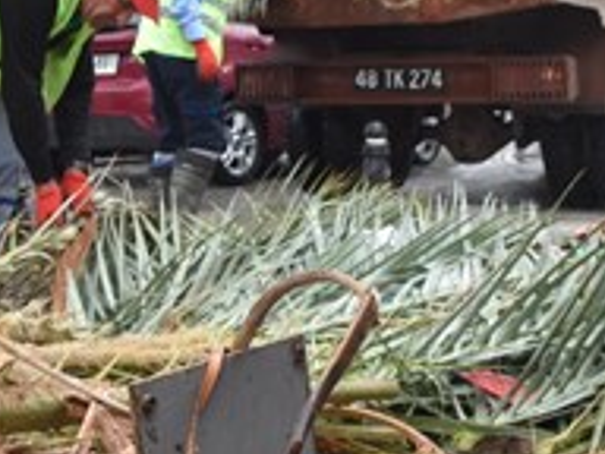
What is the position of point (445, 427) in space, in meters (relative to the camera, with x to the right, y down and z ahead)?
(0.27, 0.38, 3.21)

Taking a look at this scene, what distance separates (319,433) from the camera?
2857 millimetres

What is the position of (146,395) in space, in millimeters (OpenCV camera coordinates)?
(-214, 231, 2263)

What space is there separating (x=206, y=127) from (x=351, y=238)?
14.9 ft

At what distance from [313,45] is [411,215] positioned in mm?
5909

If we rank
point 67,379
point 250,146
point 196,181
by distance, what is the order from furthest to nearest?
1. point 250,146
2. point 196,181
3. point 67,379

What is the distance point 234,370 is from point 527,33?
26.5 ft

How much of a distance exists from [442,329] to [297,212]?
1439 millimetres

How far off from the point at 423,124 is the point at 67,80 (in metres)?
5.89

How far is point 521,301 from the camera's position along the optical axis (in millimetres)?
3721

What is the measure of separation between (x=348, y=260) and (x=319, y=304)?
0.64 m

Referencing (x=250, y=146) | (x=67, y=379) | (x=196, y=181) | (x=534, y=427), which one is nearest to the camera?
(x=67, y=379)

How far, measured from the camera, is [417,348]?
11.5 ft

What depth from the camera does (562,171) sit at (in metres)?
10.8

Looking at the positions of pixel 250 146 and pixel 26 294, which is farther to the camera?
pixel 250 146

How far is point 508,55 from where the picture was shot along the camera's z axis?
33.1ft

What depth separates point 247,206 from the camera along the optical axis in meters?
5.12

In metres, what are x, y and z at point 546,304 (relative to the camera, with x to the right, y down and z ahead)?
(0.54, 0.17, 3.75)

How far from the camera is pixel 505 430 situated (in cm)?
323

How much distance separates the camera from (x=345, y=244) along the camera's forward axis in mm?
4552

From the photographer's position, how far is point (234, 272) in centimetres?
420

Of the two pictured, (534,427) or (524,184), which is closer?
(534,427)

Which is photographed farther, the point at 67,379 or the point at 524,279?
the point at 524,279
